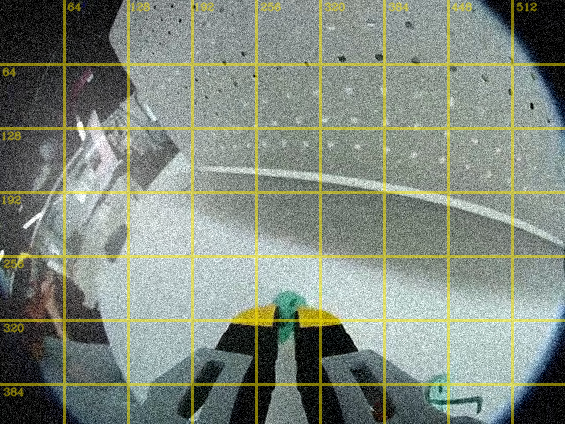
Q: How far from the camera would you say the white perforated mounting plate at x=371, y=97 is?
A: About 10.2cm.
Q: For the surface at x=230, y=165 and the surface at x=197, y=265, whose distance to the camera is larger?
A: The surface at x=230, y=165.
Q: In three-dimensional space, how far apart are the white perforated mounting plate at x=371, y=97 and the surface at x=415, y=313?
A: About 15.8cm.
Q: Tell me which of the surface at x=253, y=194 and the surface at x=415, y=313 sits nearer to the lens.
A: The surface at x=415, y=313.
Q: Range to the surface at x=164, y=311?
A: About 16.8cm.
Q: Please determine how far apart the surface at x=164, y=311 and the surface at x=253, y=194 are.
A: About 18.7cm.
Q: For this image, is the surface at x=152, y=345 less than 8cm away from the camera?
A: No.
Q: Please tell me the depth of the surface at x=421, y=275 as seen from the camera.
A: About 11.2cm.
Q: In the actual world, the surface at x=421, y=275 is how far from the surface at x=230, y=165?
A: About 27.3cm.
